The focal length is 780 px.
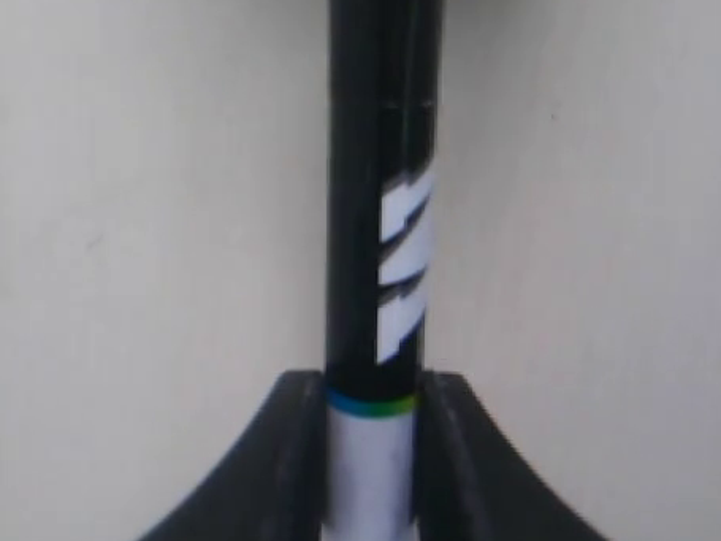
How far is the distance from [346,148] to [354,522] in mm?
51

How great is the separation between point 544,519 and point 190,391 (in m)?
0.086

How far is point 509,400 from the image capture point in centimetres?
14.7

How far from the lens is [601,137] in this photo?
0.135 meters

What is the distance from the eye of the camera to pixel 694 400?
146 millimetres

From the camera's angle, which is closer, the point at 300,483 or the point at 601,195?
the point at 300,483

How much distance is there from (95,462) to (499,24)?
0.362ft

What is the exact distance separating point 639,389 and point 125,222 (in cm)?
9.9

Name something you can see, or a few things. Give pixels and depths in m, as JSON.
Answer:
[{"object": "marker", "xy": [382, 194], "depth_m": 0.093}]

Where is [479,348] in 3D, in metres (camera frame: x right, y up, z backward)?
(0.022, -0.014, -0.145)

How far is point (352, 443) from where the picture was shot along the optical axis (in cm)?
10.5

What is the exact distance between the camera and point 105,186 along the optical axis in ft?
0.460

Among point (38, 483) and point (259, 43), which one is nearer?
point (259, 43)

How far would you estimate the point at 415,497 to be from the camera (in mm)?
111

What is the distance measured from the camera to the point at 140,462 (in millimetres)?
153

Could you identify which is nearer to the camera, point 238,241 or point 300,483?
point 300,483

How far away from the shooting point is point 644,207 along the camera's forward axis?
0.451 feet

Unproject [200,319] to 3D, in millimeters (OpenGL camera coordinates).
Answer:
(-30, -9, -146)
